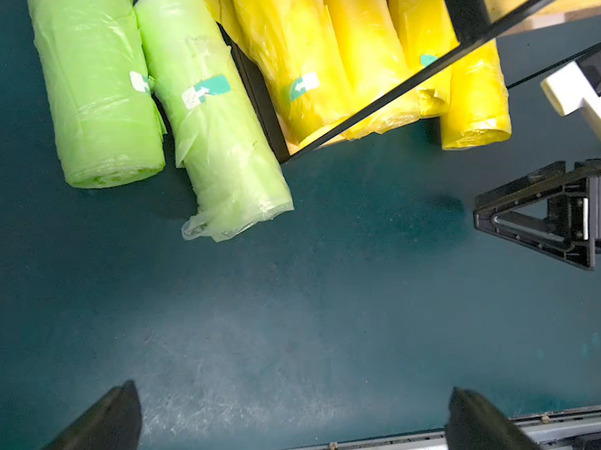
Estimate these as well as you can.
lateral gap from the jaws to the label at pixel (213,87): left: 47 millimeters
shift to point the gripper at the green roll at pixel (223,151): left: 41 millimeters; up: 29 millimeters
Up/down to aim the gripper at the label at pixel (213,87) (camera frame): up
fingers to the green roll at pixel (223,151) forward along the approach axis: 129 millimeters
